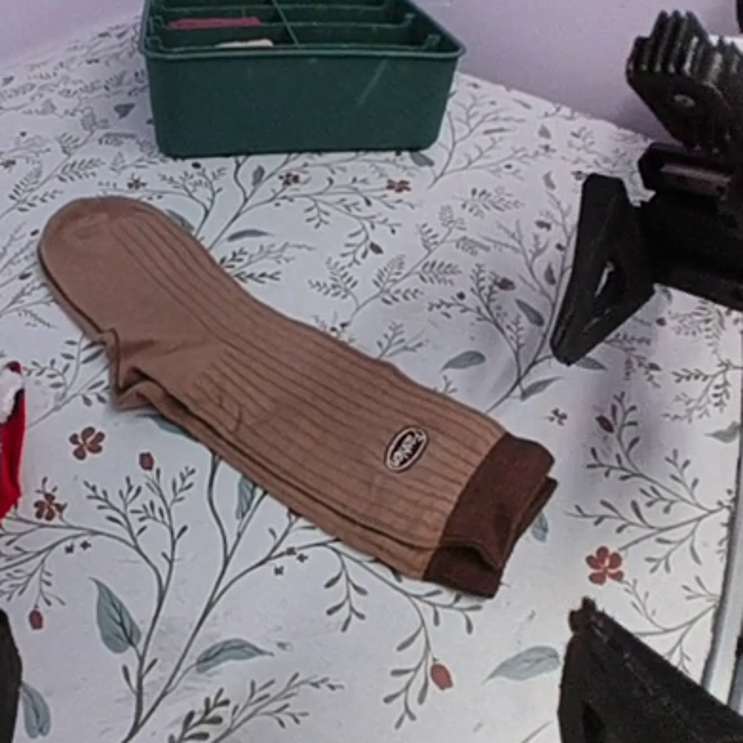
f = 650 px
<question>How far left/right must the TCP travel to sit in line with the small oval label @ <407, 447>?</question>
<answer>Approximately 0.05 m right.</answer>
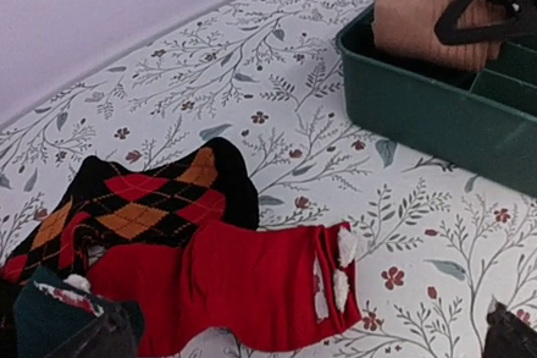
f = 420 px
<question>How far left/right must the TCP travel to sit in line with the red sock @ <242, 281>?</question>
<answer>Approximately 0.04 m left.</answer>
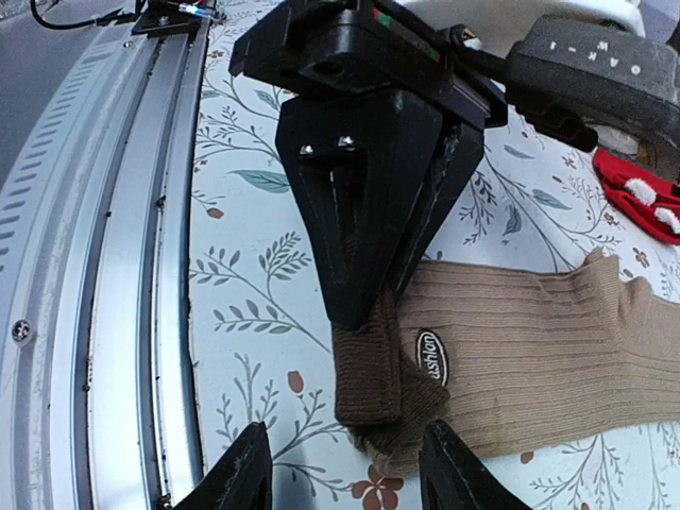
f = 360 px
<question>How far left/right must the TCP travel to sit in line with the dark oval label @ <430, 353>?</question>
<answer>Approximately 0.03 m right.</answer>
